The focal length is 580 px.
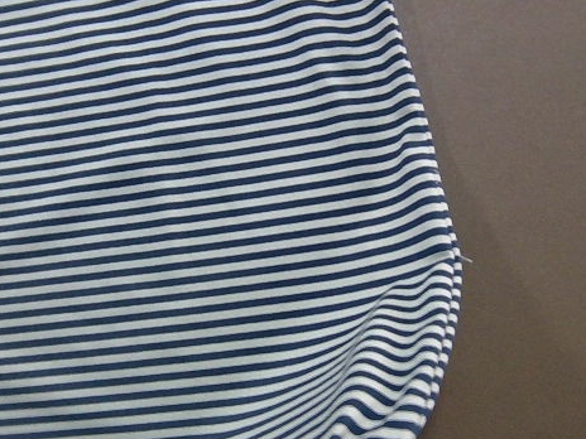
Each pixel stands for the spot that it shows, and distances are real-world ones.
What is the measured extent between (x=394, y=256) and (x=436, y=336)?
41 millimetres

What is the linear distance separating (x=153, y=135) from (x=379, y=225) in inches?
4.00

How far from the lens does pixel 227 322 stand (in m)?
0.231

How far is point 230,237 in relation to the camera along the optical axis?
0.786 ft

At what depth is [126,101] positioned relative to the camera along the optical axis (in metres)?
0.253

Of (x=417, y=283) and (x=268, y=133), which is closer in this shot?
(x=417, y=283)

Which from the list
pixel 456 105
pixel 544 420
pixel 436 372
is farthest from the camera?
pixel 456 105

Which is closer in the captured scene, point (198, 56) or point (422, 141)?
point (422, 141)

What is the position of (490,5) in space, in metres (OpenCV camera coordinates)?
(0.081, -0.088, 0.242)

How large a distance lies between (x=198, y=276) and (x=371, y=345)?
0.076 meters

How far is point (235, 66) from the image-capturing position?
0.829 feet

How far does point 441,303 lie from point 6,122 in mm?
198

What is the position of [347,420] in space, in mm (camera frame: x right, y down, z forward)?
(17, 64, 182)

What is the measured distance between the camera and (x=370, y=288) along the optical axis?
0.228 meters

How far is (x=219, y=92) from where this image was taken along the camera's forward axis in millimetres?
252

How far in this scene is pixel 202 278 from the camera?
23.7 centimetres

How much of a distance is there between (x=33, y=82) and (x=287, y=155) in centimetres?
11.8

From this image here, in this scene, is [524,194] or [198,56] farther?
[198,56]

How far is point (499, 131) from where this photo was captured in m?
0.234

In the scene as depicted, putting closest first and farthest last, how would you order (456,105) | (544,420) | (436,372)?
(436,372) < (544,420) < (456,105)

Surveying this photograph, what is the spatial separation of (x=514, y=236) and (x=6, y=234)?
0.676 ft

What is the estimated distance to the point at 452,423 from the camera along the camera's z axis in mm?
218

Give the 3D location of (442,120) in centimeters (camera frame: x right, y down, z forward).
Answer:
(6.0, -4.0, 23.7)
